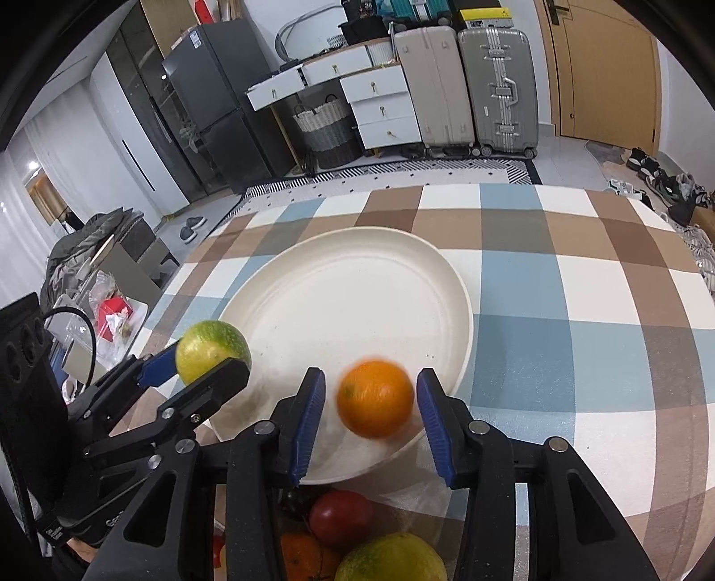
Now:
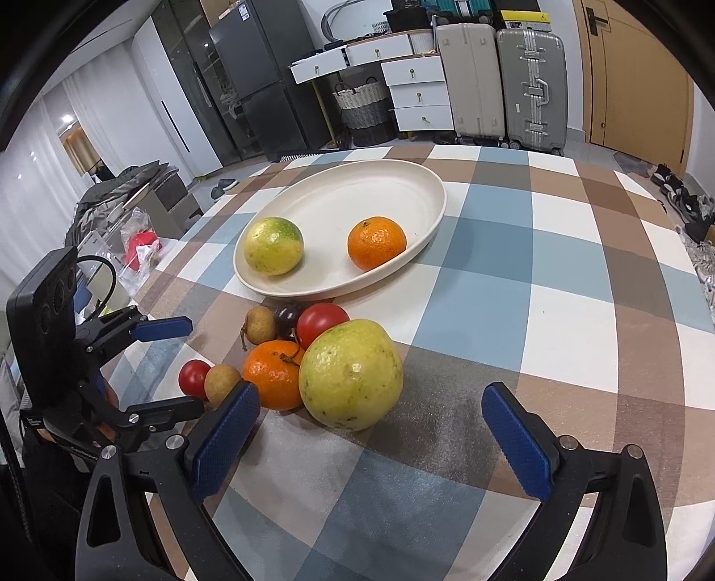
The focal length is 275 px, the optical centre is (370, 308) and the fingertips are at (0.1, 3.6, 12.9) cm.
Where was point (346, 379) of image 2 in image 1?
out of view
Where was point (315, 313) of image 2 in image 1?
[331, 510]
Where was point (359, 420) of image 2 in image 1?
out of view
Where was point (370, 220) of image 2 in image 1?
[363, 371]
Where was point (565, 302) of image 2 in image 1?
[610, 427]
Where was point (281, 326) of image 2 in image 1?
[287, 513]
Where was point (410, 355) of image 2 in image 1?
[446, 530]
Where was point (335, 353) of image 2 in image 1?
out of view
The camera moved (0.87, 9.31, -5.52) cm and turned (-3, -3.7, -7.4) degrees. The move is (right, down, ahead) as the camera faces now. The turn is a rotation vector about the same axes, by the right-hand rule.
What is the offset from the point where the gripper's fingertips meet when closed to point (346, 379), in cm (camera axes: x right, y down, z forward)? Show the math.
Match in image 1: out of view, so can't triangulate
Depth by eye ≈ 11.7 cm
Right of the camera = (x - centre x) × depth / focal length = (346 - 370) × 11.7 / 275 = -1.0 cm
Down from the camera = (y - centre y) × depth / focal length = (379 - 308) × 11.7 / 275 = 3.0 cm
Offset = (right, down, depth) - fingertips = (-1.0, 3.0, 11.7) - (0.1, 3.6, 12.9) = (-1.1, -0.6, -1.2) cm
If I closed now, would that point be between the fingertips? yes
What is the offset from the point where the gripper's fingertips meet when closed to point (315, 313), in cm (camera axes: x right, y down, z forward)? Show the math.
Match in image 1: (331, 510)
Lens distortion: too large to triangulate
Depth by eye ≈ 17.1 cm
Right of the camera = (x - centre x) × depth / focal length = (315 - 370) × 17.1 / 275 = -3.4 cm
Down from the camera = (y - centre y) × depth / focal length = (313 - 308) × 17.1 / 275 = 0.3 cm
Offset = (right, down, depth) - fingertips = (-3.4, 0.3, 17.1) - (0.1, 3.6, 12.9) = (-3.5, -3.3, 4.2) cm
If I closed now, would that point be between the fingertips? no
